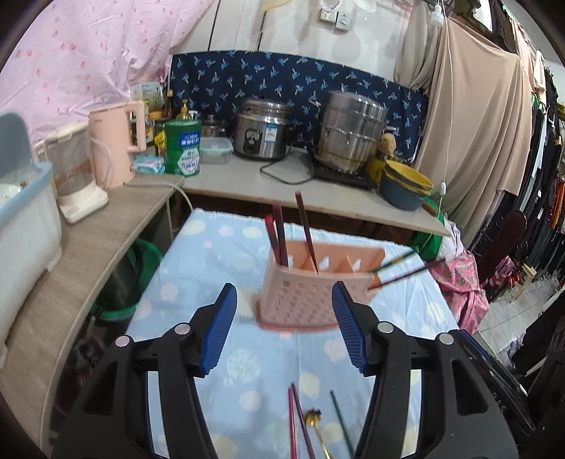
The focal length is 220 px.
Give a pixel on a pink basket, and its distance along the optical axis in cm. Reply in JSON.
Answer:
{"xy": [311, 300], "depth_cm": 28.7}

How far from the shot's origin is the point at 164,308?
308mm

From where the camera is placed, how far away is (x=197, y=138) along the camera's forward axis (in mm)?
618

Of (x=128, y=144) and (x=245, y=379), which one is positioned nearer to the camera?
(x=245, y=379)

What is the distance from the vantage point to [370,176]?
0.991m

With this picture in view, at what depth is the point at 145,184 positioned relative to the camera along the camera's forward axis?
53.5 centimetres

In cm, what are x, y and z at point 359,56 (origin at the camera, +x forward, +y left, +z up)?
(89.6, -43.6, 98.9)

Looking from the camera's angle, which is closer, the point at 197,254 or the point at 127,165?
the point at 197,254

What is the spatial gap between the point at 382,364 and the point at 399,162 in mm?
1113

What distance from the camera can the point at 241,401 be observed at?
0.223 metres

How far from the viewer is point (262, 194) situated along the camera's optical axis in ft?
2.169

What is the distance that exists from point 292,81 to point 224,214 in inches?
32.20

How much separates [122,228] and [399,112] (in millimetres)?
1310

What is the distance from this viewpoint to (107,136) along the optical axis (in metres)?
0.404

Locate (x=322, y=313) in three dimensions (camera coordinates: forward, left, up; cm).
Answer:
(31.1, -5.9, -12.8)

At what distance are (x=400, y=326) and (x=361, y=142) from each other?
661mm

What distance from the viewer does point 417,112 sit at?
92.0cm

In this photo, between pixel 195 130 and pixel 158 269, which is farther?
pixel 195 130
